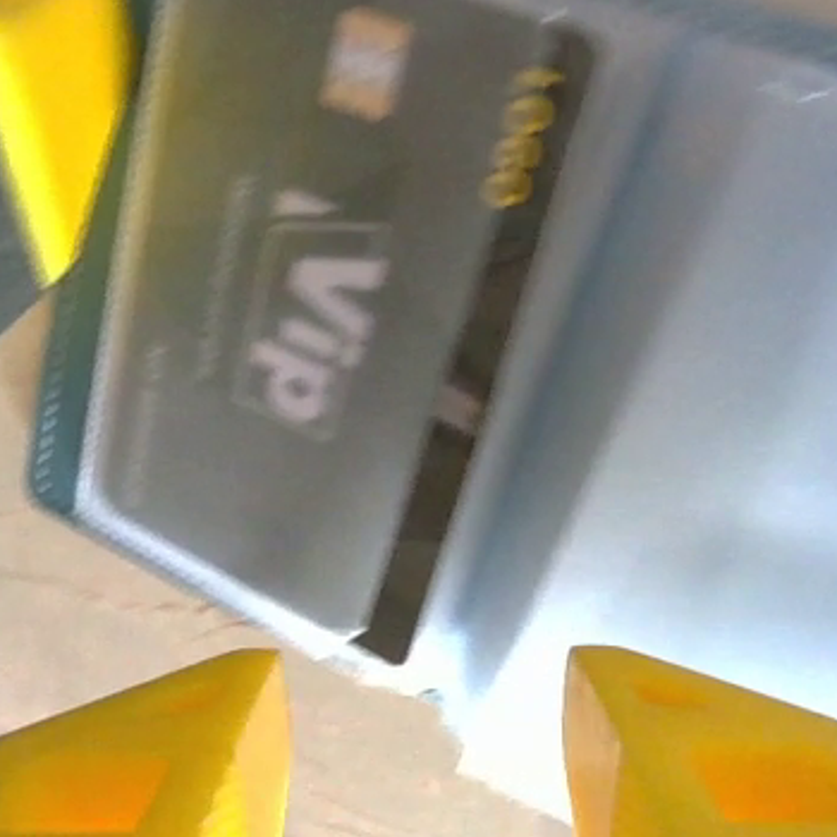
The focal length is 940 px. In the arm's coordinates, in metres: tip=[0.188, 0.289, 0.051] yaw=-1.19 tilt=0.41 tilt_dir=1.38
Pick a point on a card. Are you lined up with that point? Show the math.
Card: pixel (300, 314)
Spot straight below the gripper: (503, 560)
Error right in the image ≈ -0.027 m
Error up in the image ≈ 0.031 m
Image right, in the arm's axes = (cos(yaw), sin(yaw)) = (cos(-1.19), sin(-1.19)) = (0.372, -0.928)
Image up, in the arm's axes = (-sin(yaw), cos(yaw)) = (0.928, 0.372)
Move = error right * image right + error up * image up = -0.027 * (0.372, -0.928) + 0.031 * (0.928, 0.372) = (0.019, 0.037) m
New position = tip + move = (0.188, 0.289) + (0.019, 0.037) = (0.207, 0.326) m
Distance to move = sqrt(0.019^2 + 0.037^2) = 0.042 m
Lined up (within 0.02 m)? 0.042 >= 0.02, so no
